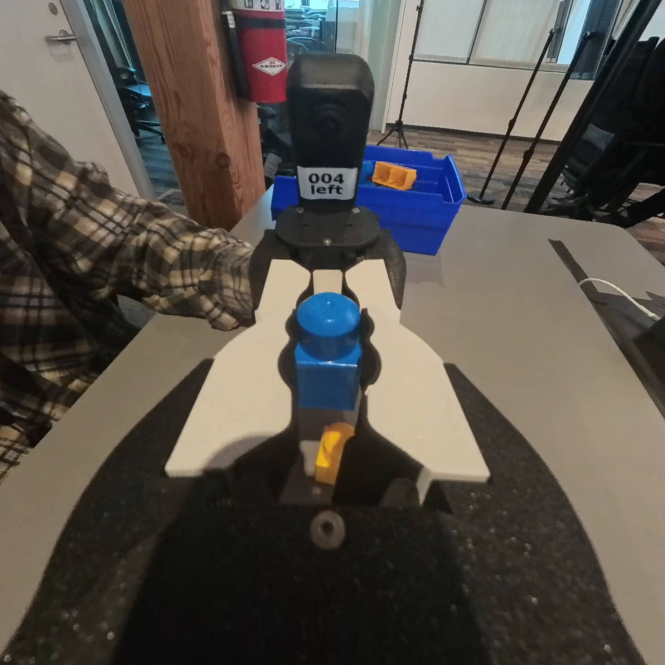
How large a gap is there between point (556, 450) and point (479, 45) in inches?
207.12

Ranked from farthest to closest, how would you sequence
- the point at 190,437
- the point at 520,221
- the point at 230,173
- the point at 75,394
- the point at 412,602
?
the point at 230,173, the point at 520,221, the point at 75,394, the point at 190,437, the point at 412,602

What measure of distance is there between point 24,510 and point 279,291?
0.26 metres

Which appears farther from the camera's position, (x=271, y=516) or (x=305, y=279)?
(x=305, y=279)

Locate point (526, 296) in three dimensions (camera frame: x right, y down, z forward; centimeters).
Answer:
(28.7, -5.5, 43.1)

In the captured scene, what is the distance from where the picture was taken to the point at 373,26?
3.37 metres

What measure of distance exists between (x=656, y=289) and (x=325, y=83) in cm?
60.9

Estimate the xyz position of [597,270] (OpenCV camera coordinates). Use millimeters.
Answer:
(446, -105, 490)

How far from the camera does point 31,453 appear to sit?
241 mm

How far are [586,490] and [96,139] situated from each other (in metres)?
2.51

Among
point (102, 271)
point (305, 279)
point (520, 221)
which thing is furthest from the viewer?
point (520, 221)

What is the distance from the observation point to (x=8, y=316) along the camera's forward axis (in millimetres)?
277

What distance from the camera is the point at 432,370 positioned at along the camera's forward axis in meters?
0.09

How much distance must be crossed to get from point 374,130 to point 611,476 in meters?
4.80

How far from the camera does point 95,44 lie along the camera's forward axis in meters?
1.56

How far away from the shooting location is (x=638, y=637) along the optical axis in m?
0.19

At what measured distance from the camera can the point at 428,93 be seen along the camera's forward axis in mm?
3983

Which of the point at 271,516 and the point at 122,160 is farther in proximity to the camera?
the point at 122,160

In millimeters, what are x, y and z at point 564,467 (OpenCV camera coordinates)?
(207, 121, 262)

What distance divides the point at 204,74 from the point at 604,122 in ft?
7.65

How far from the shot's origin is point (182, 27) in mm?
531

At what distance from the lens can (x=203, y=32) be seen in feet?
1.73
